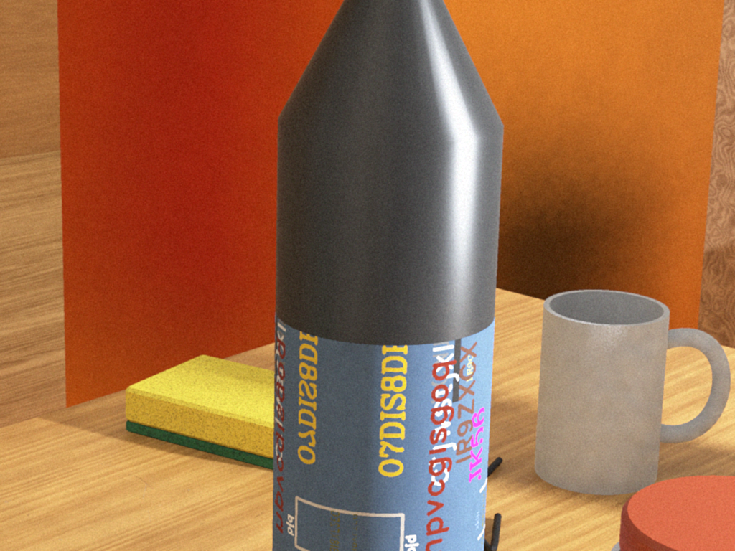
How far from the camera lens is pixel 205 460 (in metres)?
0.963

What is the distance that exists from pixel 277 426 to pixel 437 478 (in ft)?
0.227

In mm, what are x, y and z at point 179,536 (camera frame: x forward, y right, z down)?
(867, -92, 128)

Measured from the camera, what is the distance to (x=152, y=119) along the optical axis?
2.125 m

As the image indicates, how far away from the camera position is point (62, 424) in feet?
3.313

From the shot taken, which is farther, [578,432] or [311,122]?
[578,432]

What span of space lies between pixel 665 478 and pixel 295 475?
12.58 inches

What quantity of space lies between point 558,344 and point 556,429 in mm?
46

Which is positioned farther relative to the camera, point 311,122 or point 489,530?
point 489,530

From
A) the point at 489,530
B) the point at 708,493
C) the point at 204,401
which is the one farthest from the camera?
the point at 204,401

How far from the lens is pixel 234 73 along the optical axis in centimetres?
201.8

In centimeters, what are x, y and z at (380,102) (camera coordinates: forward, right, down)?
(65.0, 0.5, -6.4)

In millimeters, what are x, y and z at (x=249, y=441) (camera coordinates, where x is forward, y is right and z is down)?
(955, -64, 90)

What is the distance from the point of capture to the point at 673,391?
1.092 m

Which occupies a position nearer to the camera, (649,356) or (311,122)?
(311,122)

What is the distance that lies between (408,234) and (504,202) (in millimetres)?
1340

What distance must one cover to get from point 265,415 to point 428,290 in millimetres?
312

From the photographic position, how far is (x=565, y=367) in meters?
0.921

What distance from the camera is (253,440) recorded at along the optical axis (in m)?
0.953

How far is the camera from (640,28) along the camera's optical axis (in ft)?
6.989

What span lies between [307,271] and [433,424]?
7.7cm

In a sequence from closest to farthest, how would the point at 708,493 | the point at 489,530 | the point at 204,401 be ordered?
1. the point at 708,493
2. the point at 489,530
3. the point at 204,401

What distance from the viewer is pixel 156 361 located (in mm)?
2206
